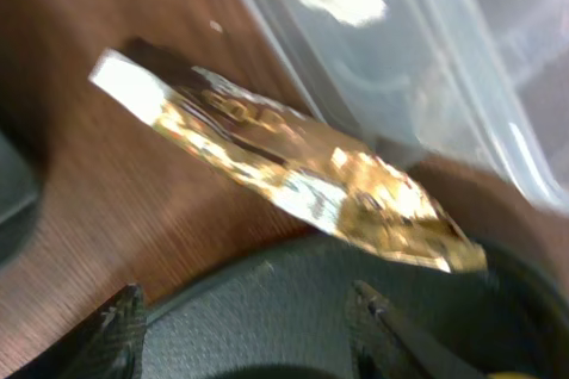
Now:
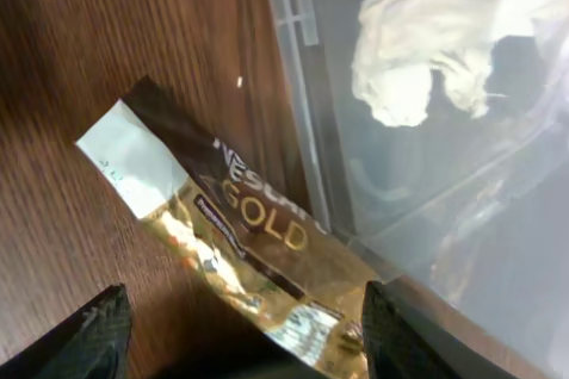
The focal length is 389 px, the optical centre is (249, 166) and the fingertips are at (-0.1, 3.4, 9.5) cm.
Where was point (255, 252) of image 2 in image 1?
[240, 136]
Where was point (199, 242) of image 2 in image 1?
[192, 133]
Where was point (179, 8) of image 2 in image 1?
out of view
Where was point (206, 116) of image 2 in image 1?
[199, 58]
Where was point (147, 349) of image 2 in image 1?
[208, 246]
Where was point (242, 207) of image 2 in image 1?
[225, 108]
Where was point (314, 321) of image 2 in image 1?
[315, 190]
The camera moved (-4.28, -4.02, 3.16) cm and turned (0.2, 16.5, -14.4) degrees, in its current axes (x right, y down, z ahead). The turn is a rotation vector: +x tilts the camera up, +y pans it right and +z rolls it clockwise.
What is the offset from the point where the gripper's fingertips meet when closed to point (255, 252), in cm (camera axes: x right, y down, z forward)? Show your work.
In image 1: (240, 136)
Lens distortion: small
Without the rotation = (240, 136) rotated by (-0.2, -16.5, 14.4) degrees = (133, 120)
Shift in y = 120 − 252 = -132 px
Pixels from centre = 120 − 166 = -46 px
Depth = (focal length × move down − pixels from centre × move ahead) / shift = (389 × (-4.02) − (-46) × 3.16) / (-132) = (-1563.78 − (-145.36)) / (-132) = -1418.42 / (-132) = 10.7 cm
Right of the camera = (x − centre x) × depth / focal length = (255 − 249) × 10.7 / 389 = 0.2 cm
Down from the camera = (y − centre y) × depth / focal length = (252 − 166) × 10.7 / 389 = 2.4 cm
From the fingertips = (right, down, depth) − fingertips = (0.2, 2.4, 10.7) − (-0.1, 3.4, 9.5) = (0.3, -1.0, 1.2) cm
If I closed now, would that point be between the fingertips? no
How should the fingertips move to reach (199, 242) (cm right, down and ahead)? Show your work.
In image 1: (192, 133)
Lens distortion: small
Without the rotation = (192, 133) rotated by (-0.2, -16.5, 14.4) degrees = (82, 102)
Shift in y = 102 − 242 = -140 px
Pixels from centre = 102 − 166 = -64 px
Depth = (focal length × move down − pixels from centre × move ahead) / shift = (389 × (-4.02) − (-64) × 3.16) / (-140) = (-1563.78 − (-202.24)) / (-140) = -1361.54 / (-140) = 9.7 cm
Right of the camera = (x − centre x) × depth / focal length = (199 − 249) × 9.7 / 389 = -1.2 cm
Down from the camera = (y − centre y) × depth / focal length = (242 − 166) × 9.7 / 389 = 1.9 cm
From the fingertips = (right, down, depth) − fingertips = (-1.2, 1.9, 9.7) − (-0.1, 3.4, 9.5) = (-1.1, -1.5, 0.2) cm
If I closed now, would that point be between the fingertips? maybe
